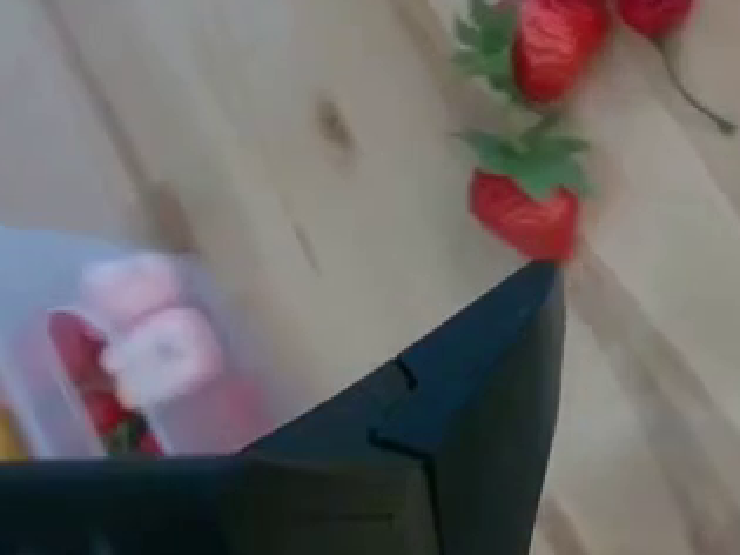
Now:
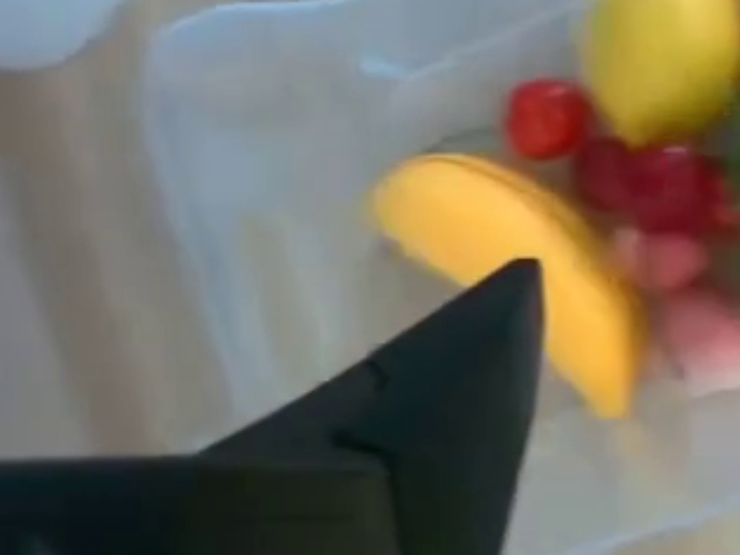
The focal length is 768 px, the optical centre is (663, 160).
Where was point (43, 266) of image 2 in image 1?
out of view
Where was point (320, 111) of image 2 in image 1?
out of view
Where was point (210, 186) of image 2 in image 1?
out of view
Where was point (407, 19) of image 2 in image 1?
out of view
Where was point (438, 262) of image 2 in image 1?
out of view
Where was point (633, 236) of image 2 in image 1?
out of view
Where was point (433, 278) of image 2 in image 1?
out of view
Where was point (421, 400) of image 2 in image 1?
on the gripper
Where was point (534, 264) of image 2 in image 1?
on the gripper
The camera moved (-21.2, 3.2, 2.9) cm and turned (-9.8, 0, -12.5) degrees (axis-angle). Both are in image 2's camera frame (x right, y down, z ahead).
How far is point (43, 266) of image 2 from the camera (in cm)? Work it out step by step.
Same point in image 1: out of view, so can't triangulate
Depth ≈ 26.9 cm
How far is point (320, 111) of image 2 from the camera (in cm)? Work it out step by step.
Same point in image 1: out of view, so can't triangulate
Depth ≈ 24.9 cm
